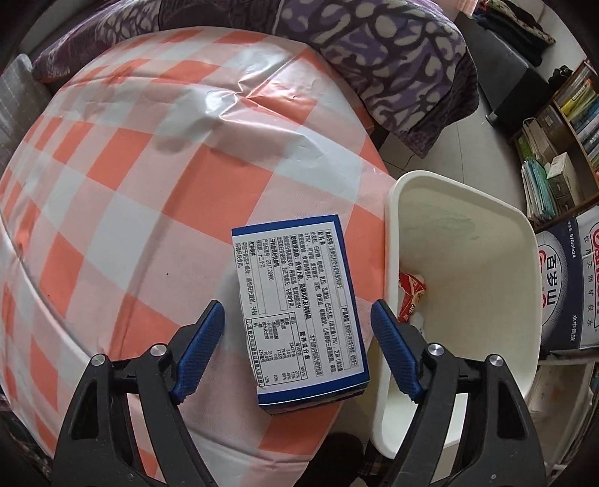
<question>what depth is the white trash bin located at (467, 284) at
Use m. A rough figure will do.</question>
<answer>0.28 m</answer>
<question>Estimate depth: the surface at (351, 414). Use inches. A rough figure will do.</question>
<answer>5 in</answer>
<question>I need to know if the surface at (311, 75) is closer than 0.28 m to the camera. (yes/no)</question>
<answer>yes</answer>
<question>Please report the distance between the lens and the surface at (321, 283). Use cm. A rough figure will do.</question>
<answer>11 cm</answer>
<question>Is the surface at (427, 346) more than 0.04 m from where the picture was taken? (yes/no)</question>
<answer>yes</answer>
